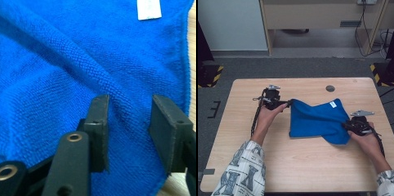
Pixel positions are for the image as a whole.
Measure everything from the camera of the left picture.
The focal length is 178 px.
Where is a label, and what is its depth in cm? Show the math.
Position in the image: (148, 9)
Edge pixels: (137, 10), (160, 8)
Span in pixels = sqrt((160 - 137)^2 + (10 - 8)^2) = 23 px
Actual span ≈ 2.1 cm
Distance = focal length * actual span / span in pixels = 178 * 2.1 / 23 = 16.3 cm
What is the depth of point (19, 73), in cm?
12.7
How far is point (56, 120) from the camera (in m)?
0.099
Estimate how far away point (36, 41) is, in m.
0.140
